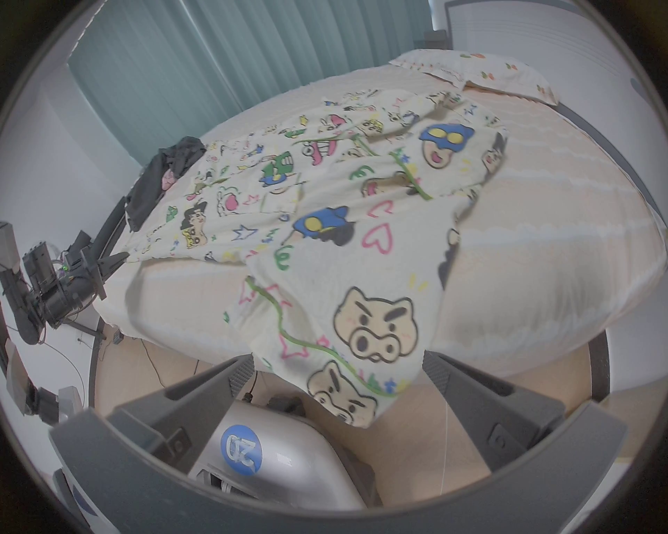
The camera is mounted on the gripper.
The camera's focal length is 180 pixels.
Measured from the camera, pixel <425, 239> is 0.113 m away.
Measured from the camera, pixel <328, 403> is 0.099 m away.
Measured from the camera, pixel <304, 310> is 0.118 m away.
Measured from the camera, pixel <317, 418> is 0.407 m away.
Measured from the camera, pixel <223, 229> is 0.191 m away.
Measured from the camera, pixel <448, 157> is 0.124 m away.
The Euclidean distance from pixel <304, 310> to pixel <425, 239> measures 0.095 m.
Pixel <288, 220> sits 0.160 m from the camera.
